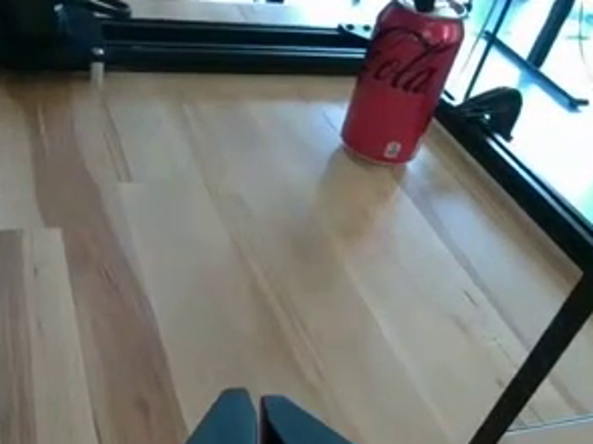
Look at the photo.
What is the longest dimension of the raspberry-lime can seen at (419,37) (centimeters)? Approximately 11.4 centimeters.
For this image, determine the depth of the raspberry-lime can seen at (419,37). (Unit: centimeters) It's roughly 46.1 centimeters from the lens.
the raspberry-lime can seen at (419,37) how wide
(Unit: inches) My estimate is 2.5 inches.
